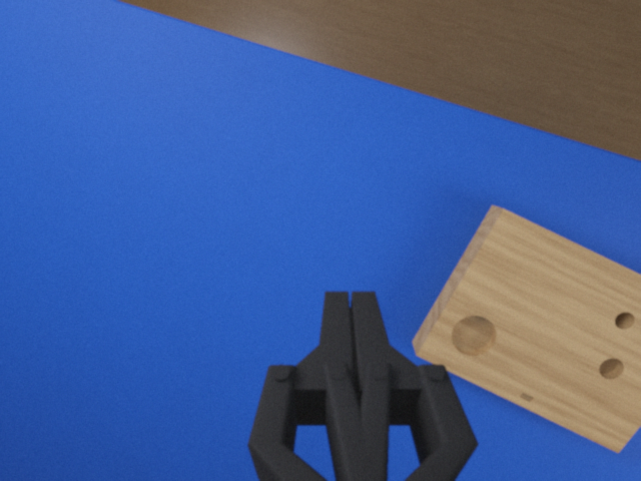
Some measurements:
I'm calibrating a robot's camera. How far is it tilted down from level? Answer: 77 deg
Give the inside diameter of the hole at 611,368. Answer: 21 millimeters
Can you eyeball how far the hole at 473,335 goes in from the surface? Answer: 10 millimeters
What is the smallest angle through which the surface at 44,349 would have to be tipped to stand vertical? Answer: 90 deg
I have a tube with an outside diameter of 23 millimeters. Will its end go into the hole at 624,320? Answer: No
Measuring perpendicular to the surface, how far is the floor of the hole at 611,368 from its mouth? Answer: 9 millimeters
